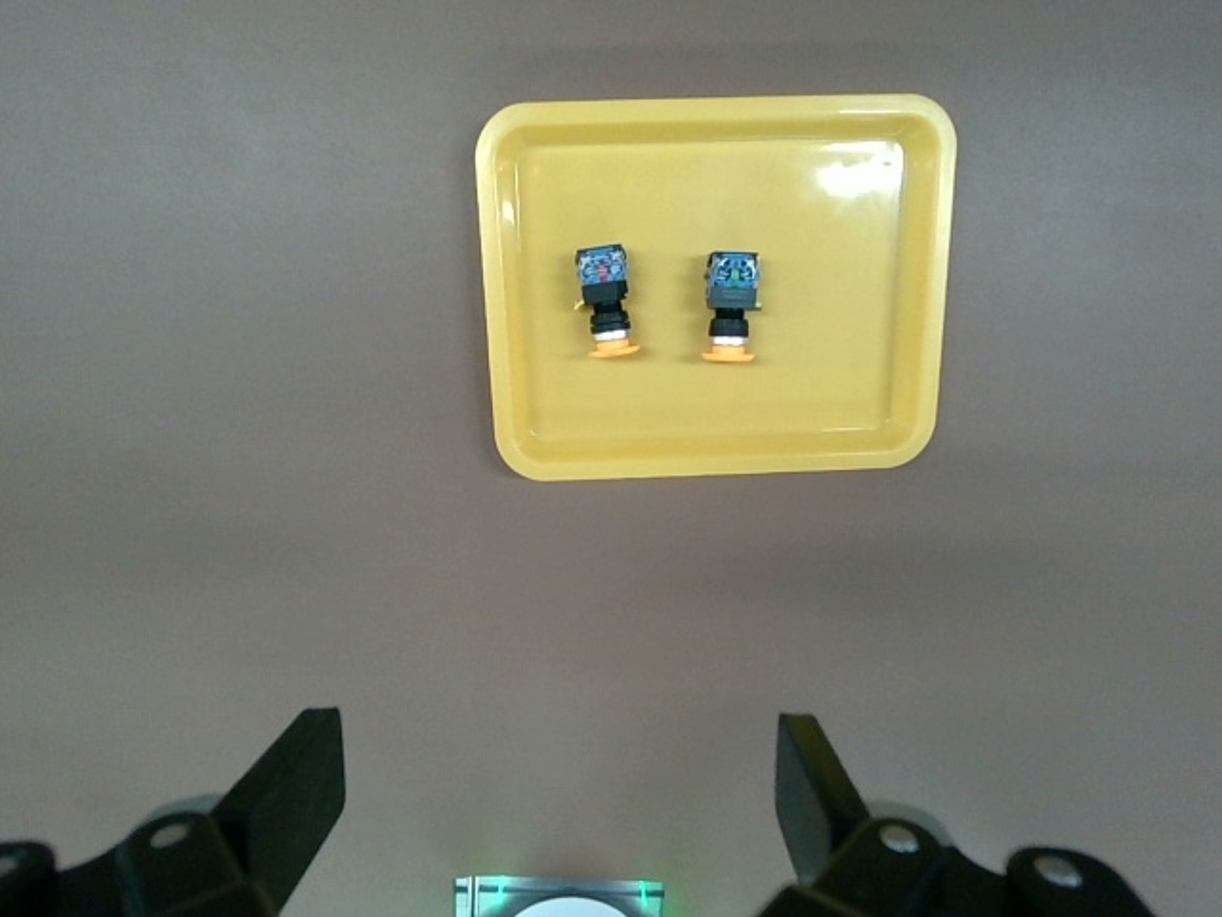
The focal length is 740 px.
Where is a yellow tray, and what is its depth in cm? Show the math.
Location: (833, 186)
Edges: (485, 292), (943, 281)
Apparent size = √((943 - 485)² + (292 - 281)²) = 458 px
Actual size ≈ 33.3 cm
Depth = focal length × actual size / apparent size = 740 × 33.3 / 458 = 53.8 cm
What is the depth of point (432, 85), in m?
0.515
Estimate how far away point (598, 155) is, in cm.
53.1
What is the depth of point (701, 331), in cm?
56.5
